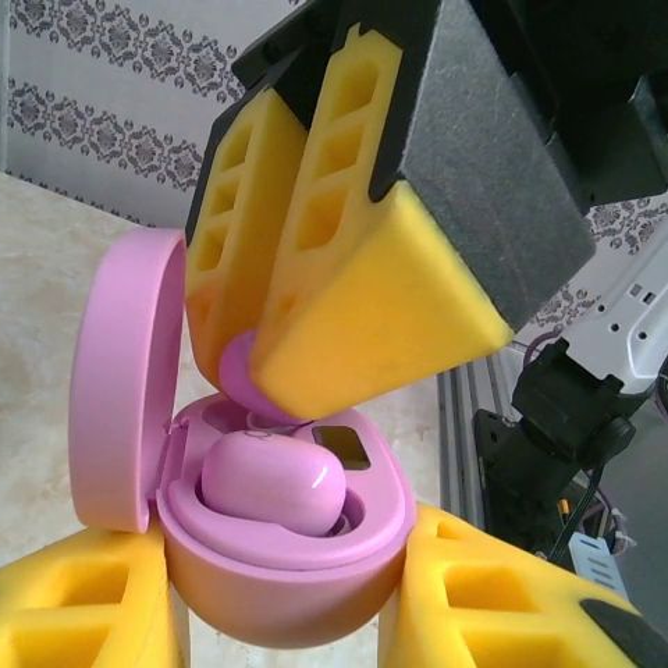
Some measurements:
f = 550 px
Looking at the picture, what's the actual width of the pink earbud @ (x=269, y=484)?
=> It measures about 1.2 cm.
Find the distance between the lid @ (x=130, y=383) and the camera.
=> That's 6.1 cm.
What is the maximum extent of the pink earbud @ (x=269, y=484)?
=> I'd put the pink earbud @ (x=269, y=484) at 2.1 cm.
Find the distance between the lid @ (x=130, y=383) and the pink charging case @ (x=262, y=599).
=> Around 3.3 cm.
